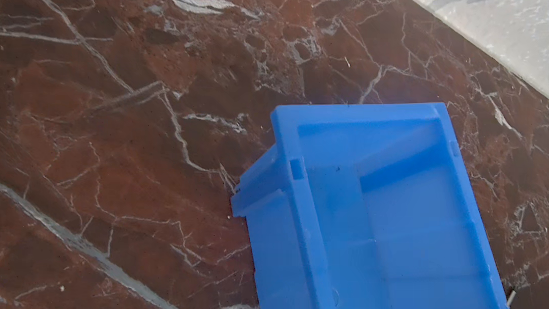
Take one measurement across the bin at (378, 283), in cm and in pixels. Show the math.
Physical span ≈ 17.3 cm
Edges: (260, 302), (493, 262)
Span in the image = √((493 - 260)² + (302 - 262)²) = 236 px
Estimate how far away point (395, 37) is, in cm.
44.5
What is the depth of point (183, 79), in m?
0.292
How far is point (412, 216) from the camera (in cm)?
29.7
